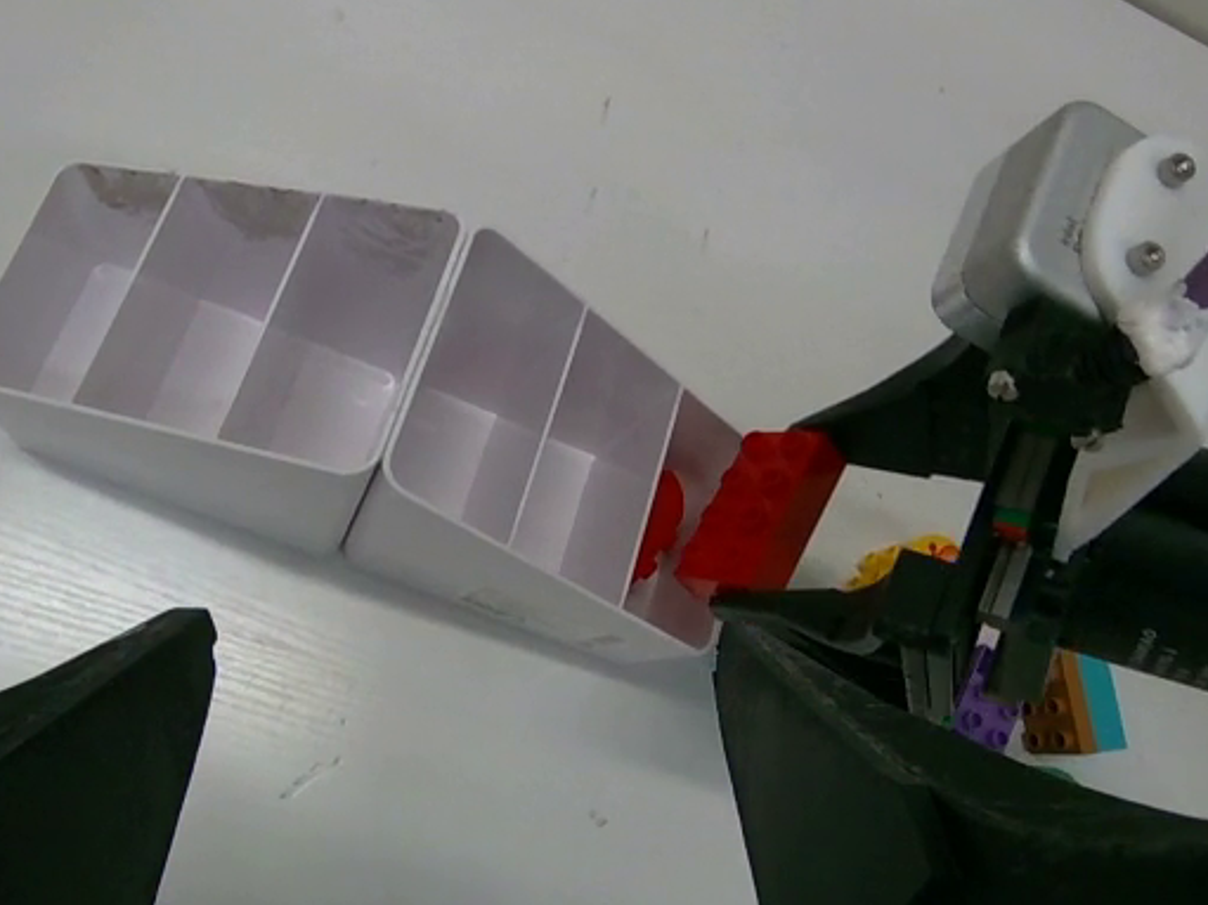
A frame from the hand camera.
Question: Would a ruler show the red lego at column 762, row 516 as wider than 14 millimetres?
Answer: yes

Question: Give the true size of the red lego at column 762, row 516 along its longest axis. Measure in millimeters. No need to be exact.
Answer: 60 millimetres

Question: Determine whether the white divided container at column 204, row 343 is narrower than 280 millimetres.
Answer: yes

Question: Of the white plastic divided tray and the red lego at column 762, row 516, which has the smaller depth?
Answer: the red lego

